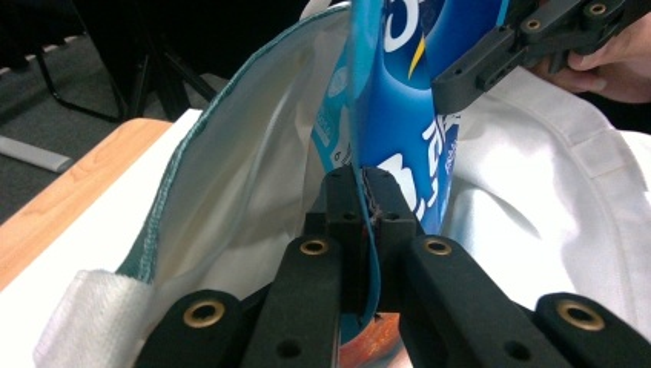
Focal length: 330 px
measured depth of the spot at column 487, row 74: 14.6 cm
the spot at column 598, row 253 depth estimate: 20.3 cm
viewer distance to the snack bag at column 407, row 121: 10.7 cm
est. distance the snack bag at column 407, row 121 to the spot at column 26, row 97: 204.5 cm
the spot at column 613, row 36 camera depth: 14.3 cm
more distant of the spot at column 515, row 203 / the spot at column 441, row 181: the spot at column 515, row 203
